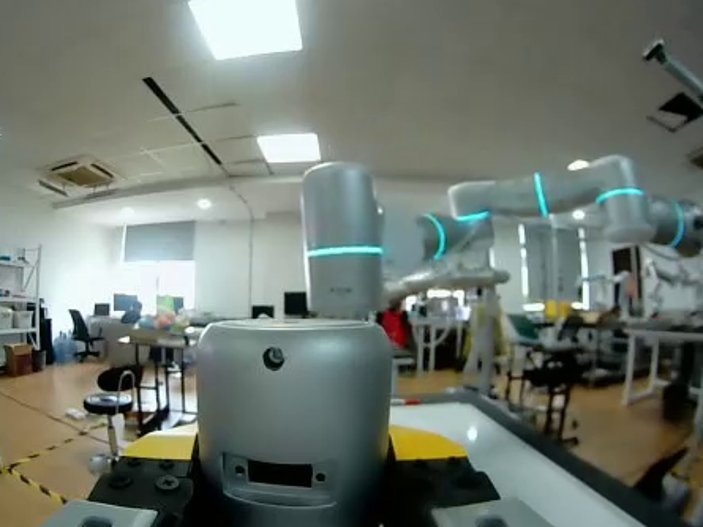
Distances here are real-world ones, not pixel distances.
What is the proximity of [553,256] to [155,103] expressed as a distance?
5.28 metres

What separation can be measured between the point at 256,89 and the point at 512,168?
310.0 centimetres

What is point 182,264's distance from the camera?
15.534 ft

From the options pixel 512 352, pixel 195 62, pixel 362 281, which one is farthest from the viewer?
pixel 512 352

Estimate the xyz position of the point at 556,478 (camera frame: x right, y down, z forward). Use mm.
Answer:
(294, 278, 320)

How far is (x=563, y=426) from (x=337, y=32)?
2985 millimetres

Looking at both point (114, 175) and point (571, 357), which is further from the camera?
point (114, 175)

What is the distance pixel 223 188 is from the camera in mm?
4124

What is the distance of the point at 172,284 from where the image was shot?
183.89 inches

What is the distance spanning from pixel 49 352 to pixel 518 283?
7123mm

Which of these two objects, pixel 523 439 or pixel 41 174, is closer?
pixel 523 439

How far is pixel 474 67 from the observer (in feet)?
6.72

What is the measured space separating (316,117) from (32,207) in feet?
14.21

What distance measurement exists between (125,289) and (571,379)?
5.95 metres

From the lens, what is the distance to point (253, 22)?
152.1cm

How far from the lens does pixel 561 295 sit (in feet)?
14.16

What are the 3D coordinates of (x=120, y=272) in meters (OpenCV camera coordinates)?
(-3.786, 0.095, 4.596)

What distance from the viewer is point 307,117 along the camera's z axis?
2.80 m

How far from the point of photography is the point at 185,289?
15.363 feet

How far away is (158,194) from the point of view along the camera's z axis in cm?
395.7

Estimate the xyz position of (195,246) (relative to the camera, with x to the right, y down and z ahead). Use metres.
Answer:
(-2.412, -0.283, 4.803)

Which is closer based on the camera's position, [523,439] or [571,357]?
[523,439]

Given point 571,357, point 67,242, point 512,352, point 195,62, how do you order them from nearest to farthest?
point 195,62 < point 571,357 < point 512,352 < point 67,242
